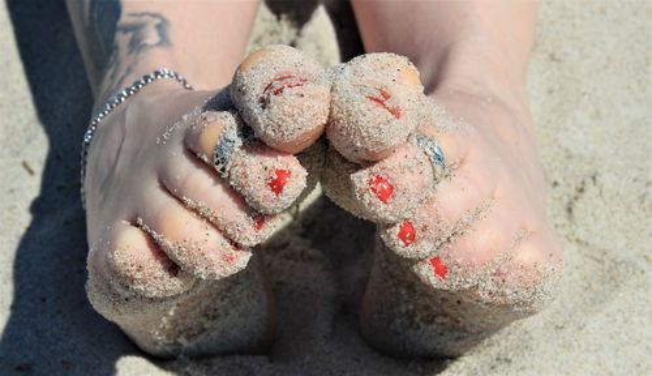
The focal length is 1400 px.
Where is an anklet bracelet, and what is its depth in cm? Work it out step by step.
Position in the image: (115, 105)
Endpoints: (80, 192), (162, 68)
Span in pixels = √((162 - 80)² + (192 - 68)²) = 149 px
Actual span ≈ 5.5 cm
Depth = focal length × actual span / span in pixels = 1400 × 5.5 / 149 = 51.7 cm
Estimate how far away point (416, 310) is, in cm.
49.4
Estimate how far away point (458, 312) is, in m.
0.482
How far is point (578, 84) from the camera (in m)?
0.616
